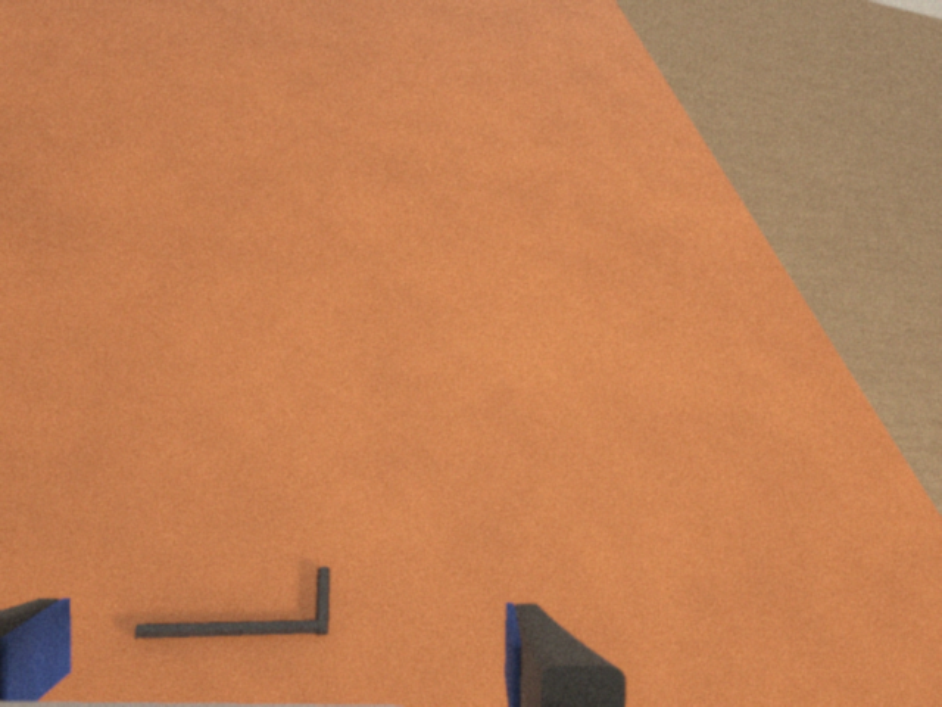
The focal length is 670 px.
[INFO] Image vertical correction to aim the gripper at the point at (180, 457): Up.
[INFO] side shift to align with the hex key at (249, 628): Left: 3.6 cm.
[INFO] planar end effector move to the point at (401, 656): Right: 1.5 cm; down: 5.1 cm.
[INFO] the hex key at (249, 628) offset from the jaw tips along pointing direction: 8.7 cm.
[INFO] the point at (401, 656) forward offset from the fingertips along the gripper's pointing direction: 9.6 cm.
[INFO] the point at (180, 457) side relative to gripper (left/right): Left.
